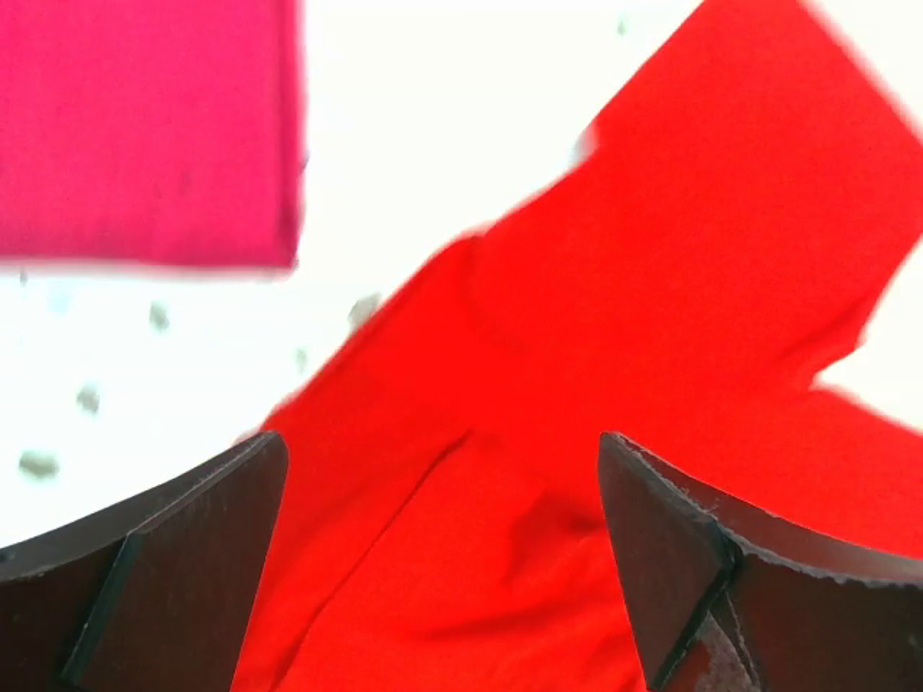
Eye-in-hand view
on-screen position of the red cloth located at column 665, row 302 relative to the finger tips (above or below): above
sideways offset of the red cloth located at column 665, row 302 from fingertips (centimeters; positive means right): 10
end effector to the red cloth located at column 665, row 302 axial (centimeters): 12
